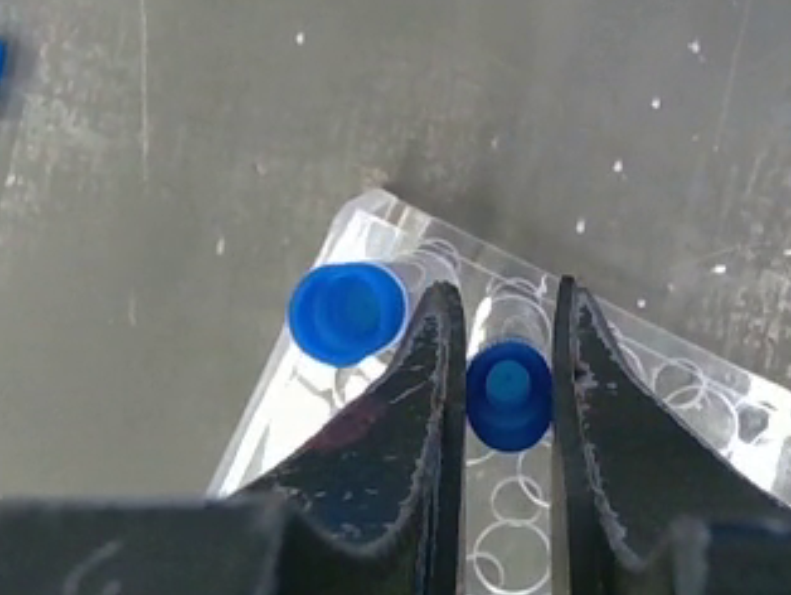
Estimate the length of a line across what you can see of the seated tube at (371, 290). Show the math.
Actual size: about 1.1 cm
Edges: (366, 260), (382, 347)
Apparent size = sqrt((382 - 366)^2 + (347 - 260)^2) = 88 px
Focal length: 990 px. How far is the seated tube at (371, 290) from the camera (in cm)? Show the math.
Depth = focal length * actual size / apparent size = 990 * 1.1 / 88 = 12.4 cm
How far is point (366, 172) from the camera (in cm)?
21.2
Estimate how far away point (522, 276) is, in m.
0.212
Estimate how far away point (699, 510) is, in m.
0.075
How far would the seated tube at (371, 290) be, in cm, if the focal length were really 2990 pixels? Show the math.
Depth = focal length * actual size / apparent size = 2990 * 1.1 / 88 = 37.4 cm
